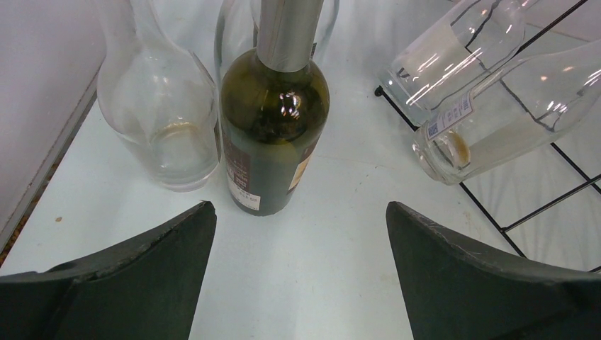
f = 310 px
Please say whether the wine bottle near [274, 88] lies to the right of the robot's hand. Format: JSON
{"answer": false}
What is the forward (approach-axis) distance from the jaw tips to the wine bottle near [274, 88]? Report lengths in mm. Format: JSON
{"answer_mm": 62}
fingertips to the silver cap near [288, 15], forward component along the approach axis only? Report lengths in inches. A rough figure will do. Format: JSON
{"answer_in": 2}
